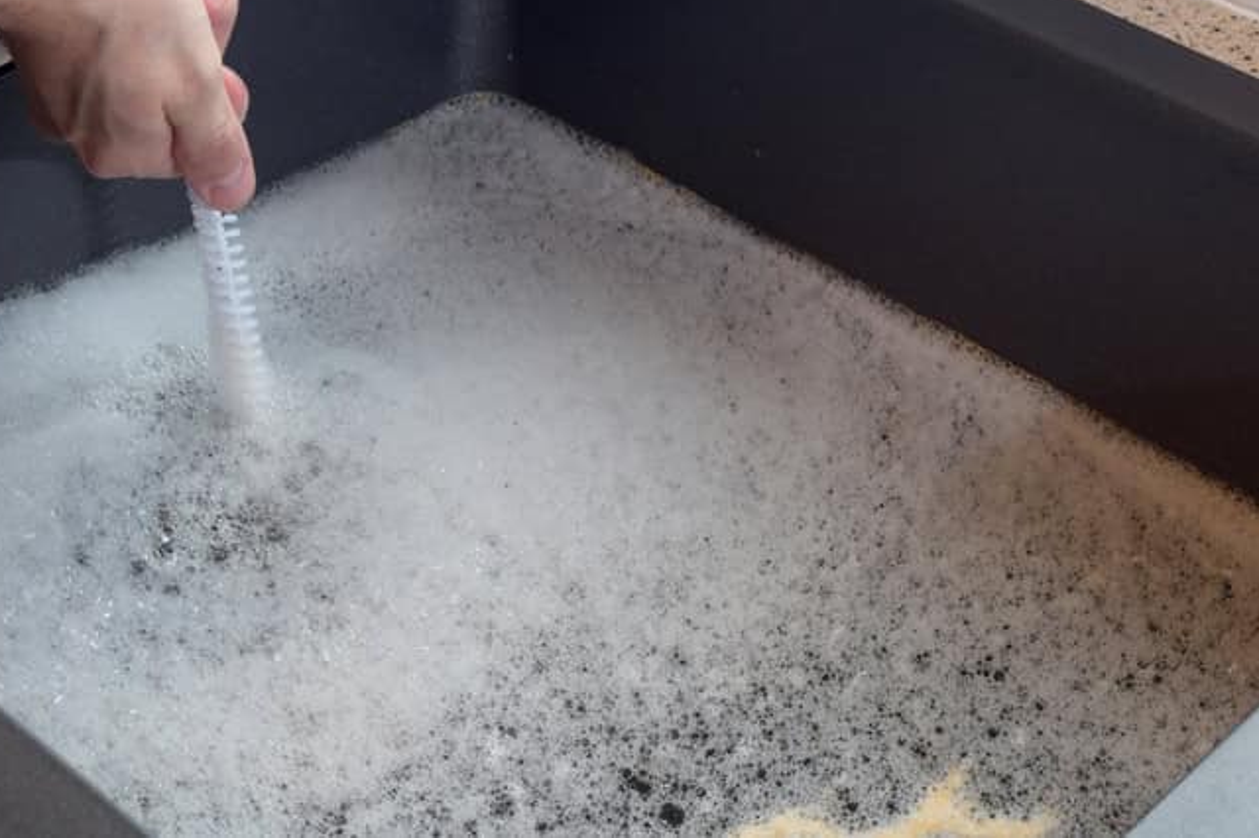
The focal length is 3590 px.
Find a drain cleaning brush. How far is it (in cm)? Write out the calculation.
Pixel: (231, 311)
Edge pixels: (193, 189), (250, 412)
Apparent span = √((250 − 193)² + (412 − 189)²) = 230 px
Actual span ≈ 8.8 cm
Depth = focal length × actual span ÷ apparent span = 3590 × 8.8 ÷ 230 = 137.4 cm
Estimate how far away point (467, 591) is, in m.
1.33
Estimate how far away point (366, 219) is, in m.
1.50
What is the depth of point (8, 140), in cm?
139.6
